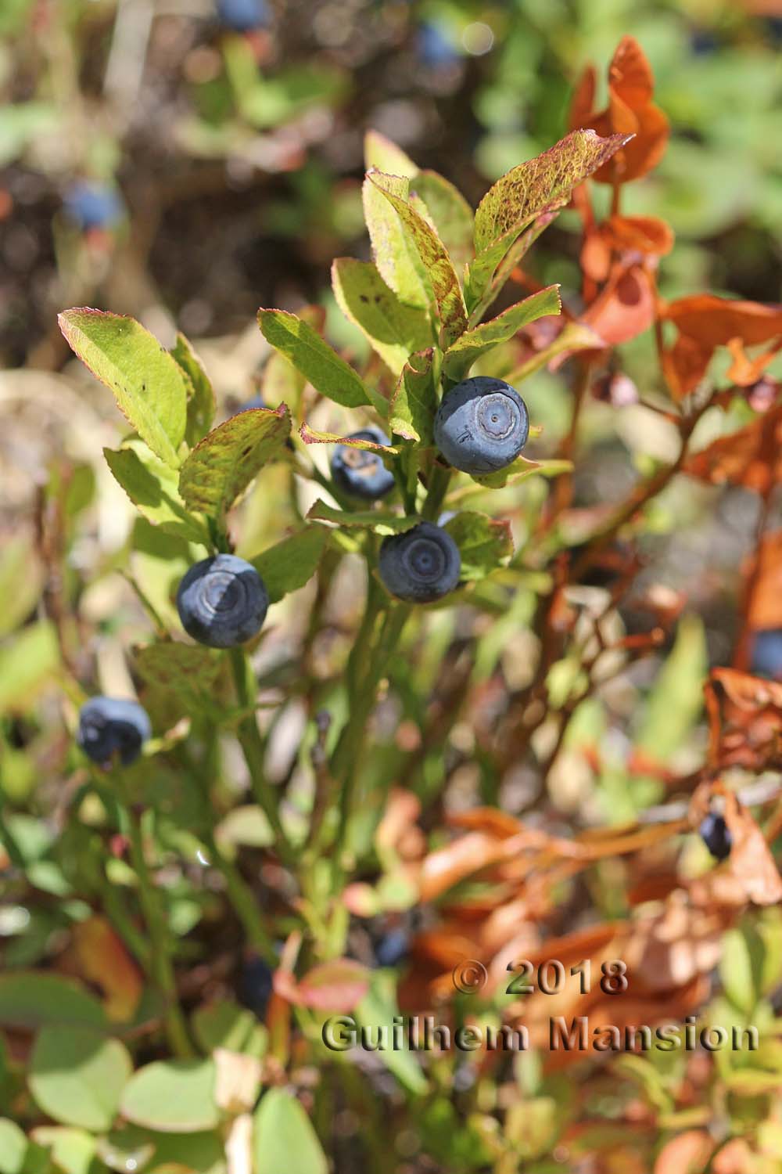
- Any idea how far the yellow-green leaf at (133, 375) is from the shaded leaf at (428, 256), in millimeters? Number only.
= 26
